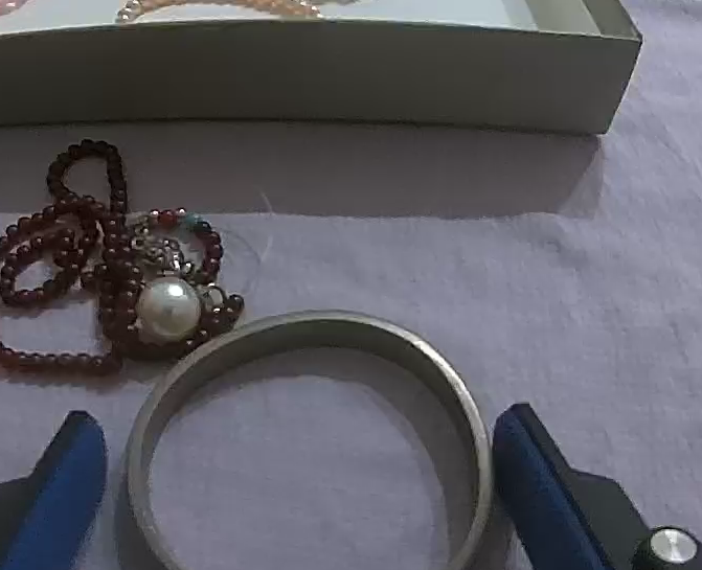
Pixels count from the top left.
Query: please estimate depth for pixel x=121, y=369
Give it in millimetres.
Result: 130 mm.
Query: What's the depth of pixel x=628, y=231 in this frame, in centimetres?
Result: 16.0 cm.
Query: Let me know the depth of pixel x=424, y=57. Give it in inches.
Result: 6.1 in.
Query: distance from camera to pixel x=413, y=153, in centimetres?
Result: 17.2 cm.
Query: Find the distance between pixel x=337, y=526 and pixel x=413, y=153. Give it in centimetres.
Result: 10.1 cm.
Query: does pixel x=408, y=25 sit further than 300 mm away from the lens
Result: No.
